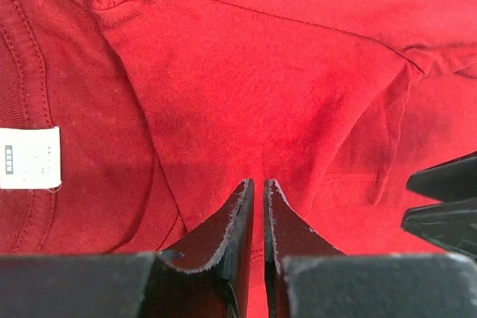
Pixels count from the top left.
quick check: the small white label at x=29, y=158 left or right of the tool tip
left

